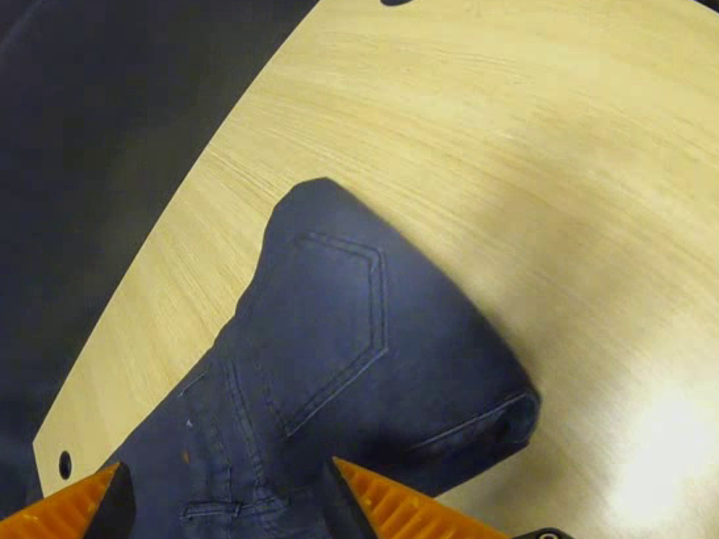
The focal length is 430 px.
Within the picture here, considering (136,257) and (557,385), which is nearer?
(557,385)

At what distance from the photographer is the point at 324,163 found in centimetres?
36.9

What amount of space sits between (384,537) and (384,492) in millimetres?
26

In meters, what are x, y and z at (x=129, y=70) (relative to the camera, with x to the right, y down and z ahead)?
(-0.215, -0.244, 0.342)

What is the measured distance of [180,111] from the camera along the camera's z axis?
0.42m

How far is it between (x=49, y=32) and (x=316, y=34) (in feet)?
0.98

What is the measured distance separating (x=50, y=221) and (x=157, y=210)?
138 millimetres

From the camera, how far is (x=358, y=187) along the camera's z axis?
34.0 centimetres

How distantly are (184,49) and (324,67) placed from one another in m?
0.15

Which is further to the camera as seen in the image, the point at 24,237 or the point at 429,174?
the point at 24,237

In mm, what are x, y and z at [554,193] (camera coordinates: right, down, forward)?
(130, -54, 247)

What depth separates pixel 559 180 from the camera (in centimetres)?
24.7

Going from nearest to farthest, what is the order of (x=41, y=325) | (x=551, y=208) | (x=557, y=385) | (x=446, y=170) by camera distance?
(x=557, y=385)
(x=551, y=208)
(x=446, y=170)
(x=41, y=325)

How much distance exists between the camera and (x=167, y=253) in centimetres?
45.6

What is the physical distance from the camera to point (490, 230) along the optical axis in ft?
0.87

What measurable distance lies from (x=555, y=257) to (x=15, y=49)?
0.47m

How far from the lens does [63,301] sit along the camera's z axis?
45.4 centimetres

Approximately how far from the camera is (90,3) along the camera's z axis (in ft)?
0.87

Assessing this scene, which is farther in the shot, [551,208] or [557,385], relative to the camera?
[551,208]

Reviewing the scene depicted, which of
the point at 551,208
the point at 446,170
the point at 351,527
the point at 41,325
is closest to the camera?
the point at 351,527

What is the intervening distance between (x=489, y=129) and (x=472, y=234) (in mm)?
94

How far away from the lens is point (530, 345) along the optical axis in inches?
8.76

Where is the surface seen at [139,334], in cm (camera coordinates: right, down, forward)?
(-25.7, 8.8, 44.0)
